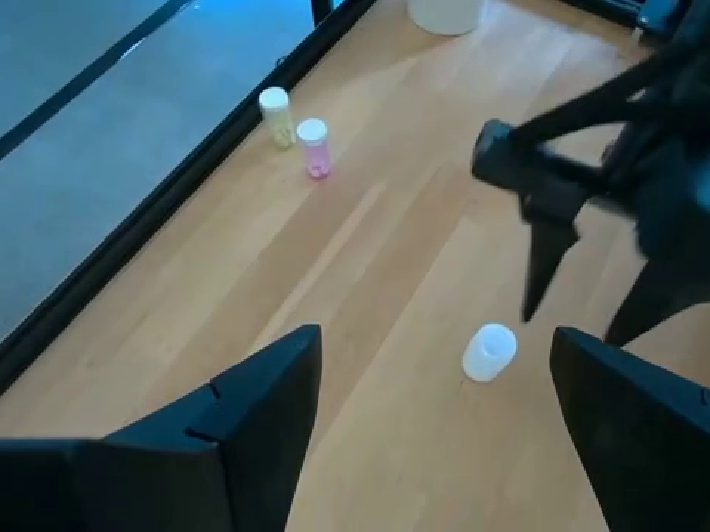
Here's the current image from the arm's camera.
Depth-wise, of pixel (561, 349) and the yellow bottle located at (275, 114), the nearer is pixel (561, 349).
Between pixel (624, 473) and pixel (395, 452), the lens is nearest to pixel (624, 473).
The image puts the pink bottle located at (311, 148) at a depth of 44.9 cm.
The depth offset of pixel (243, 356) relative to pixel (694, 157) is 23.6 cm.
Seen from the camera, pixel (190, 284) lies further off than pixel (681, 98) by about 26.0 cm.
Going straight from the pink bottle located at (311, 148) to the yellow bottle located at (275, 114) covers 5.4 cm.
